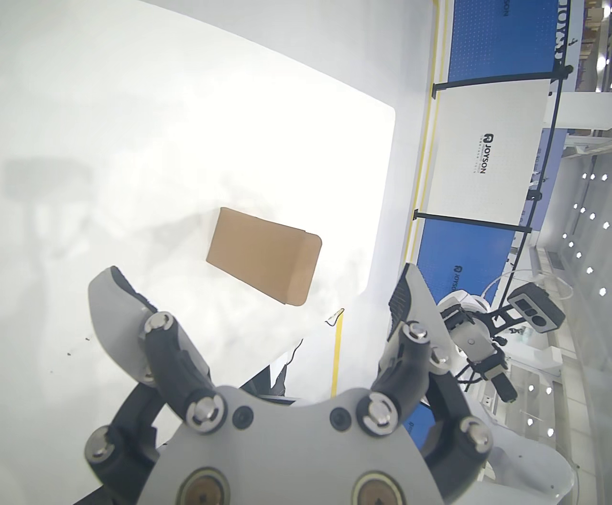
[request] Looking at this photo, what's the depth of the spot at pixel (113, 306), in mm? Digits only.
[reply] 74
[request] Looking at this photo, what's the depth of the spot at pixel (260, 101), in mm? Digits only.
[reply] 326
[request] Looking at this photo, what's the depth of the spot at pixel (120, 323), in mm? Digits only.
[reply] 72
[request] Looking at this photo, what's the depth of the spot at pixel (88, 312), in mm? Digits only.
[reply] 246
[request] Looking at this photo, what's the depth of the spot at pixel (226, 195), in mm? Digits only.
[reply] 332
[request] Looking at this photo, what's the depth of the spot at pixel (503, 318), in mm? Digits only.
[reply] 363
